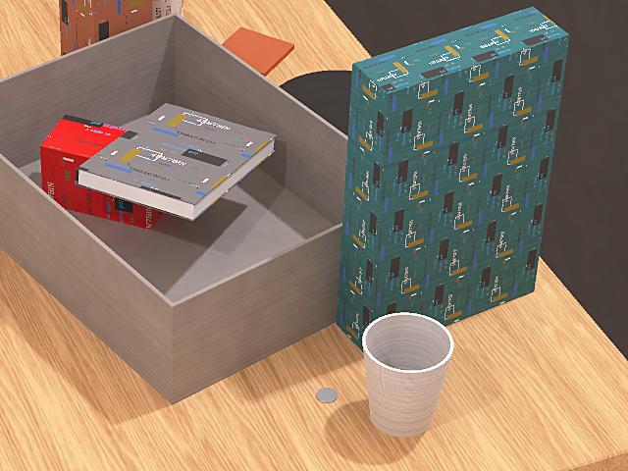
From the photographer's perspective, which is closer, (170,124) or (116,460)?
(116,460)

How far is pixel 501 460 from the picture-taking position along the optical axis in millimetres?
1897

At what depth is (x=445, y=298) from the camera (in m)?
2.018

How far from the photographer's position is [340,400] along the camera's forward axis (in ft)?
6.403

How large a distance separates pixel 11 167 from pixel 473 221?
45.3 centimetres

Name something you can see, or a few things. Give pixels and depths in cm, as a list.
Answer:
- book (177,161): 205.4 cm
- box (449,172): 191.7 cm

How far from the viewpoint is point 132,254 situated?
82.97 inches

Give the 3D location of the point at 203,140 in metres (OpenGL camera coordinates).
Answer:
(-0.112, 0.096, -2.102)

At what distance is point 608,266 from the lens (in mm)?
2668

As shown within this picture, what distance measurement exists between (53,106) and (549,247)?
2.839ft

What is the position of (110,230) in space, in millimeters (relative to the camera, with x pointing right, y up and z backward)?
(-210, 6, -2138)

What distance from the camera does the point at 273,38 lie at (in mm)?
2432

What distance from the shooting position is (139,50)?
7.364 ft

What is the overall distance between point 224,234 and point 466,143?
13.40 inches

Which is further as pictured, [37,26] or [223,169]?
[37,26]

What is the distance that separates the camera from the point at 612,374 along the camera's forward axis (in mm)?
1997

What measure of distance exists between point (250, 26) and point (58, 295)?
1.798 ft

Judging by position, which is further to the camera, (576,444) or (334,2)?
(334,2)
